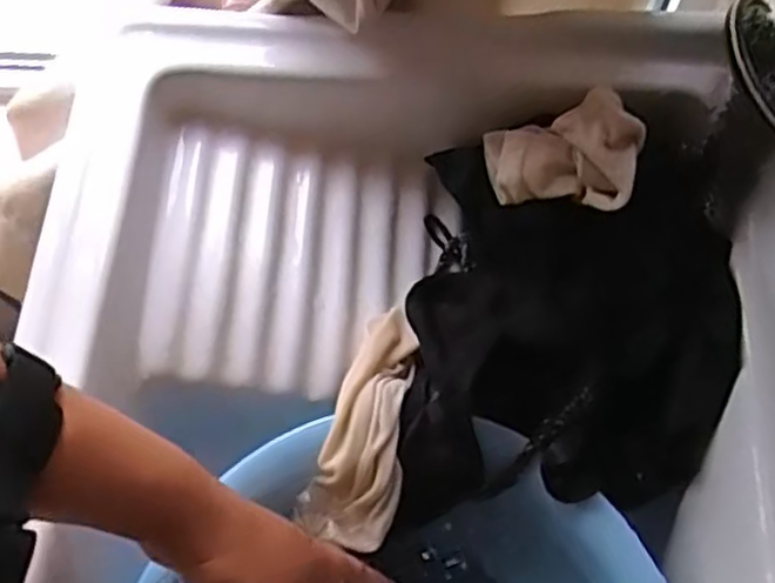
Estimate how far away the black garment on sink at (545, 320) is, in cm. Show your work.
Edge pixels: (609, 88), (609, 500)
Real span ≈ 25.6 cm
Span in pixels = 500 − 88 = 412 px
Focal length ≈ 790 px
Distance = focal length × real span / span in pixels = 790 × 25.6 / 412 = 49.1 cm
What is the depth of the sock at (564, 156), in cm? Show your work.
Edge pixels: (483, 146), (643, 146)
Real span ≈ 10.0 cm
Span in pixels = 643 − 483 = 160 px
Distance = focal length × real span / span in pixels = 790 × 10.0 / 160 = 49.4 cm
